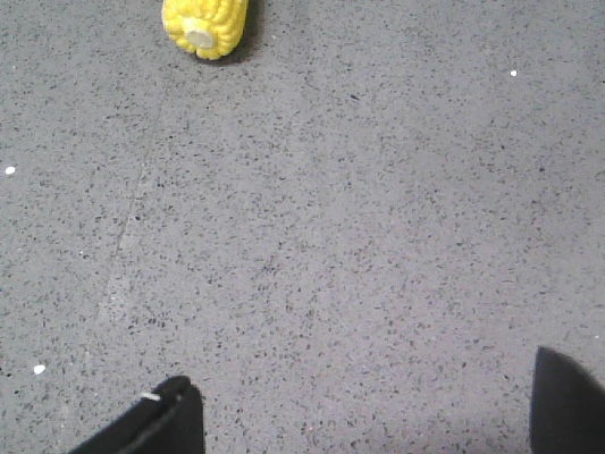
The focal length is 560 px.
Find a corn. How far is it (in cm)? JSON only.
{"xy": [206, 27], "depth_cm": 35.2}
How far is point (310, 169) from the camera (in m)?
0.334
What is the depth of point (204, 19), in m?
0.351
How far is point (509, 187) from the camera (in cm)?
32.6
